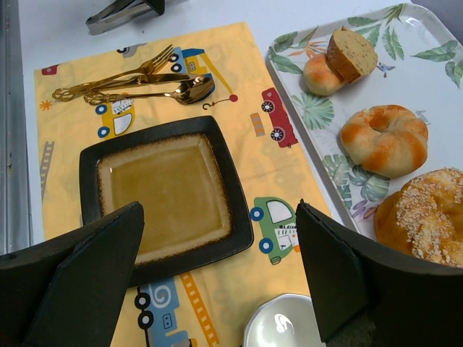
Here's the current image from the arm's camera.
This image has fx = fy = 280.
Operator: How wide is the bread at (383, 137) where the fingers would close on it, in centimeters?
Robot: 10.4 cm
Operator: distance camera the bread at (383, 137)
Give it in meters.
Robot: 0.358 m
